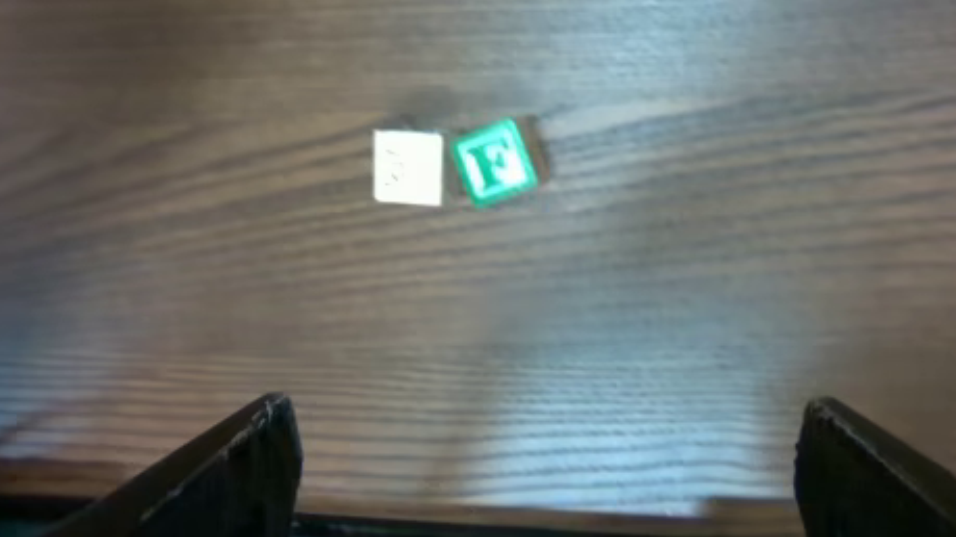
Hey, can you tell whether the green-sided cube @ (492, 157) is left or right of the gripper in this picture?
left
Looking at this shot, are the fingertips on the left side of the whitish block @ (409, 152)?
Nope
